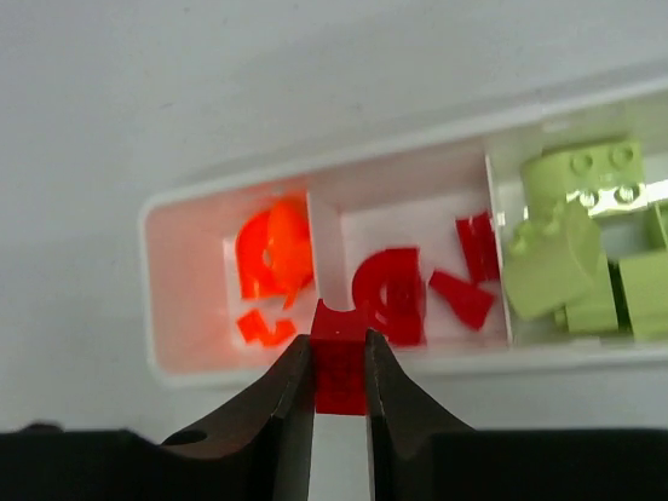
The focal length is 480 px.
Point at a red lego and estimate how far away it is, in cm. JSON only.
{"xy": [467, 299], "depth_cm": 22.6}
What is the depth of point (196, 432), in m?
0.075
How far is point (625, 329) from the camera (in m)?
0.194
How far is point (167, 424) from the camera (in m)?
0.315
